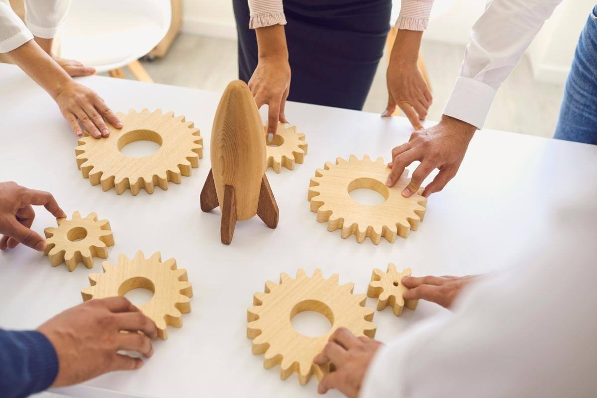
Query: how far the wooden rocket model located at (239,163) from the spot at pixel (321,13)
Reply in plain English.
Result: The real-world distance between the wooden rocket model located at (239,163) and the spot at pixel (321,13) is approximately 0.65 m.
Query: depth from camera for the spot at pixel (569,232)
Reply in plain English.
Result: The z-distance from the camera to the spot at pixel (569,232) is 0.93 m.
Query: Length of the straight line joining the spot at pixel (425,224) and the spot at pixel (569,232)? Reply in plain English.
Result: Measured in 3D, the distance from the spot at pixel (425,224) to the spot at pixel (569,232) is 0.46 m.
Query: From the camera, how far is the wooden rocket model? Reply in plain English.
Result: The camera is separated from the wooden rocket model by 1.24 m.
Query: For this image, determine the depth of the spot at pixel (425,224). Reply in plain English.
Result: Along the camera's viewing axis, the spot at pixel (425,224) is 1.38 m out.
